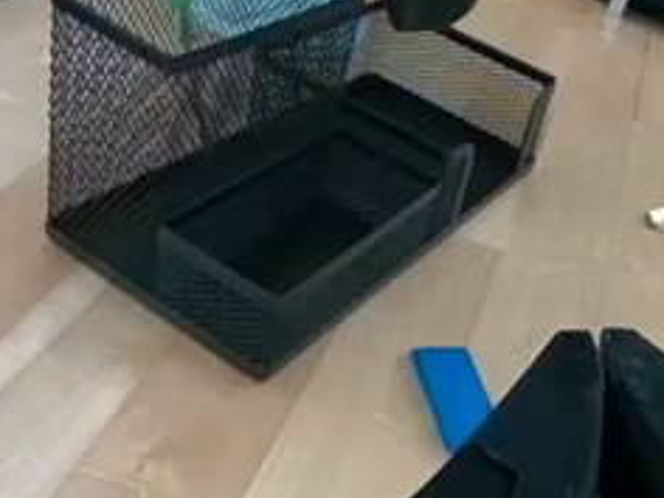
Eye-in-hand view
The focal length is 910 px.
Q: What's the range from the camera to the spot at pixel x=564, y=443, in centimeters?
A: Maybe 7.2 cm.
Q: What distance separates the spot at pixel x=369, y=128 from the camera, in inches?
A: Close to 14.9 in.
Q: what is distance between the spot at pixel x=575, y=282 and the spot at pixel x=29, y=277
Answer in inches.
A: Roughly 8.5 in.
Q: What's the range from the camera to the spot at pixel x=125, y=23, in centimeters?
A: Its depth is about 31.4 cm.
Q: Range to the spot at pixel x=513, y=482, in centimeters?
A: Depth: 6.6 cm.
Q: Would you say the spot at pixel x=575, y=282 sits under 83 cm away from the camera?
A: Yes.
